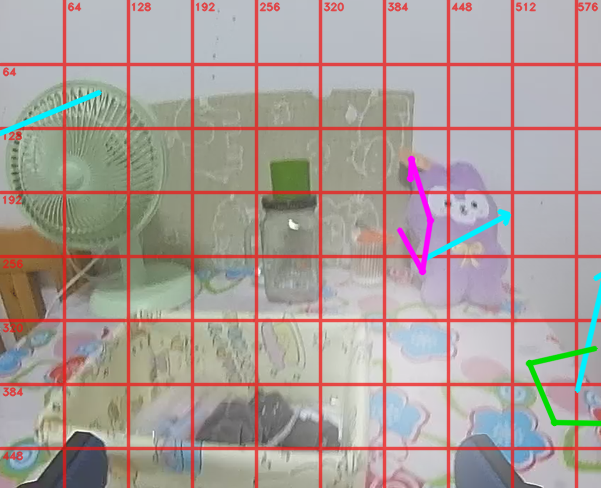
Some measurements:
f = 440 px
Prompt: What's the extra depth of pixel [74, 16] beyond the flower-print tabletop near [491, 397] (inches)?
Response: Around 9.4 inches

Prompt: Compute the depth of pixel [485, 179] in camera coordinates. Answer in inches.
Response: Around 25.9 inches

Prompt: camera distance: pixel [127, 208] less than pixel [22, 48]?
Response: Yep

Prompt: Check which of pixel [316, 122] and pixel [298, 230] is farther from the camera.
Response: Pixel [316, 122]

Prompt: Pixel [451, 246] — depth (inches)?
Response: Around 21.9 inches

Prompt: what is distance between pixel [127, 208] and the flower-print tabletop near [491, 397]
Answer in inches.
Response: Around 17.7 inches

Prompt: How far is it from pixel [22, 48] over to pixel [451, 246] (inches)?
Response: Around 31.1 inches

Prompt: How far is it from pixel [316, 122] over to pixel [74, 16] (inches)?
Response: Around 18.0 inches

